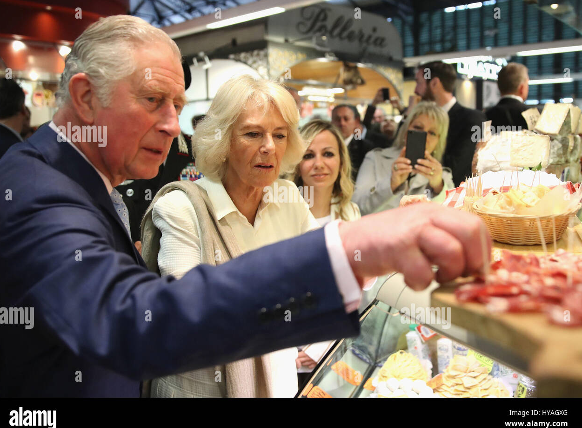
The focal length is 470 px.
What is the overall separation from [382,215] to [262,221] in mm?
1557

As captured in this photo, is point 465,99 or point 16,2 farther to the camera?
point 465,99

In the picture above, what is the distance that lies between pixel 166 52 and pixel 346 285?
2.47 feet

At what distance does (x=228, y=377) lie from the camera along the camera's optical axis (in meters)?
1.66

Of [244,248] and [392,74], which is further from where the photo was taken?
[392,74]

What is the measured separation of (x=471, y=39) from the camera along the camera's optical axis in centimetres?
1392

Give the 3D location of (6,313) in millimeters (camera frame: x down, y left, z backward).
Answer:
(189, 539, -881)

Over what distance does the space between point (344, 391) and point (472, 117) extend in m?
3.24

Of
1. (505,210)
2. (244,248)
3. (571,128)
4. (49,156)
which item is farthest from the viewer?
(571,128)

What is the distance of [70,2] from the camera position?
8.19m

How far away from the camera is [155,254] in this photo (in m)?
1.94

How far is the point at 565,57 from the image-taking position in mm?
15100

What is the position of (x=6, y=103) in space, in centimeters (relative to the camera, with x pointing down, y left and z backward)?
(-100, 259, -425)

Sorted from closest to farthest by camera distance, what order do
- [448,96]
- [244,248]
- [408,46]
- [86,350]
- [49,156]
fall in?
[86,350]
[49,156]
[244,248]
[448,96]
[408,46]

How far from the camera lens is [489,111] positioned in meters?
4.16

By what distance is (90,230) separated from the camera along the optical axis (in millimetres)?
767

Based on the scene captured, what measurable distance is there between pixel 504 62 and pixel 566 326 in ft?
38.1

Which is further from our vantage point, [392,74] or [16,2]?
[392,74]

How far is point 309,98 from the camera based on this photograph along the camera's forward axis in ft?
38.7

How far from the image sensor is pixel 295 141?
247 centimetres

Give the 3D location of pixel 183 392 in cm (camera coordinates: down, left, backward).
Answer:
(63, 38, -165)

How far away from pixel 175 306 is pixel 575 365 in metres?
0.49

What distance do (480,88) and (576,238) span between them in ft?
37.8
